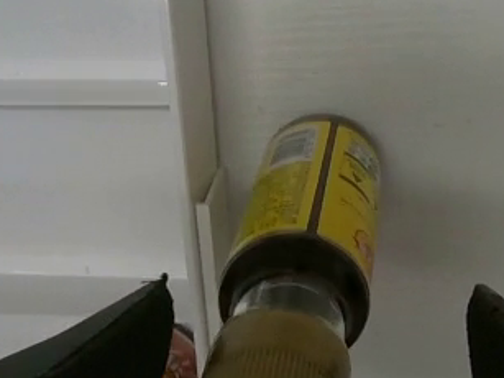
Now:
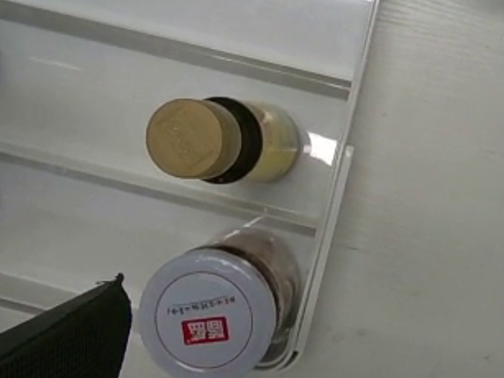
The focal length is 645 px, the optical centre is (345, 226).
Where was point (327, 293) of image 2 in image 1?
hidden
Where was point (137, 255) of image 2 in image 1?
hidden
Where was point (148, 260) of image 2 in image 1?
hidden
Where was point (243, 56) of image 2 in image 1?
[21, 79]
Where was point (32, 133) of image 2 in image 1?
out of view
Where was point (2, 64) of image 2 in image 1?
out of view
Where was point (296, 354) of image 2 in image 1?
out of view
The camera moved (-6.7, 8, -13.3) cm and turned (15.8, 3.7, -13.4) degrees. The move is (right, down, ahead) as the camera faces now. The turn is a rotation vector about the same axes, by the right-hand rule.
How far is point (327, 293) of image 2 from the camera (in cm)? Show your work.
Same point in image 1: hidden, so can't triangulate
Depth by eye ≈ 39.2 cm
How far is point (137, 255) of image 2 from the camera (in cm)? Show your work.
Same point in image 1: hidden, so can't triangulate
Depth by eye ≈ 38.6 cm
